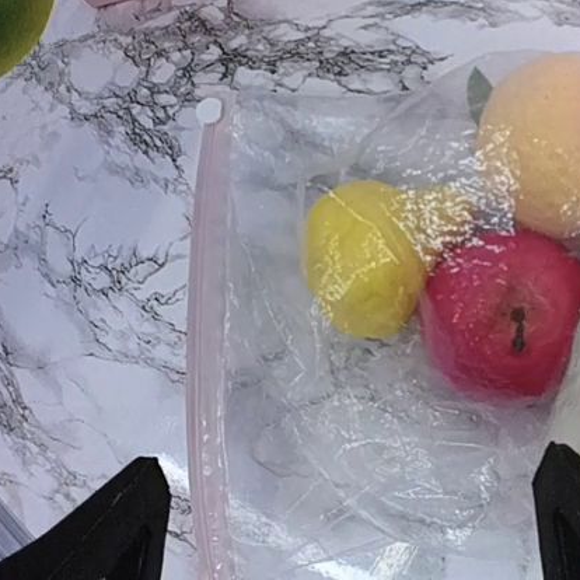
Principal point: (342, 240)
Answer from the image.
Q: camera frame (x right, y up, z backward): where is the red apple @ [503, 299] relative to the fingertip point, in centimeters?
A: [5.9, 2.9, -8.4]
